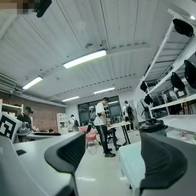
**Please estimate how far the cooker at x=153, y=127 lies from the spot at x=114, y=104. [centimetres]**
436 centimetres.

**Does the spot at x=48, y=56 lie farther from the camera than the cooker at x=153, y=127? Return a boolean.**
True

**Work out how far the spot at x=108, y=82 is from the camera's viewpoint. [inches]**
155 inches.

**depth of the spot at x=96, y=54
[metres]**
1.69 metres.

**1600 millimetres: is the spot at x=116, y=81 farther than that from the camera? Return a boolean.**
True

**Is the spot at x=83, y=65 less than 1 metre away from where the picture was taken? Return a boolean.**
False

